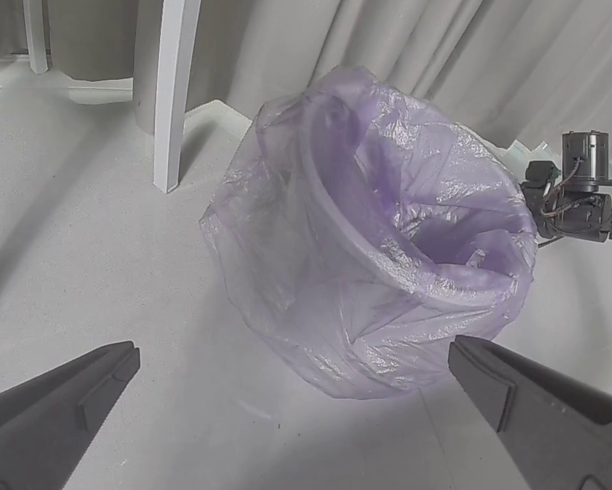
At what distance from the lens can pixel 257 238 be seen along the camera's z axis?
0.228 metres

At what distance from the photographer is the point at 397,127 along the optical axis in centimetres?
33.1

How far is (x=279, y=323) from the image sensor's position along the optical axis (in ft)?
0.795

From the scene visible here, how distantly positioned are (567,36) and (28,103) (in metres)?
1.108

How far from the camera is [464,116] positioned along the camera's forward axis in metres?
0.791

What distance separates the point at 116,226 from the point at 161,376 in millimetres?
194

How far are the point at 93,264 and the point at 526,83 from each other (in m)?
0.949

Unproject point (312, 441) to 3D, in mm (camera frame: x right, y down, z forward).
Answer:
(9, 216, 353)

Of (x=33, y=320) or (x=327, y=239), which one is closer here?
(x=327, y=239)

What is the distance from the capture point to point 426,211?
353 millimetres

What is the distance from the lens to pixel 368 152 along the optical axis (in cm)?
34.5

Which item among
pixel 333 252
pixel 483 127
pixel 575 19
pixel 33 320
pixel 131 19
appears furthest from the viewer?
pixel 483 127

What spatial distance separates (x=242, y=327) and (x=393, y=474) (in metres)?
0.246

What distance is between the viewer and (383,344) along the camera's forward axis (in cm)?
23.3

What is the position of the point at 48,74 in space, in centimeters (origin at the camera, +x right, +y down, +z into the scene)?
(-47.6, -29.3, 46.7)

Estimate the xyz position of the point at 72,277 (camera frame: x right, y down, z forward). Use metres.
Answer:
(-0.266, 0.047, 0.342)

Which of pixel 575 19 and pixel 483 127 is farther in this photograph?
pixel 483 127

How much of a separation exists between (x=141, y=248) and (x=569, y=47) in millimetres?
960

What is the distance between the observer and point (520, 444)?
0.065m

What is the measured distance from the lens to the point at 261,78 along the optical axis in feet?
1.611

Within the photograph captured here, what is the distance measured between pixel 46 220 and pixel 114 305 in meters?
0.147

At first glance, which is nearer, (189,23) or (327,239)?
(327,239)

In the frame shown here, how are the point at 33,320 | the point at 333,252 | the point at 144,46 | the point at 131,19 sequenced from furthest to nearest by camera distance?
the point at 131,19 > the point at 144,46 > the point at 33,320 > the point at 333,252
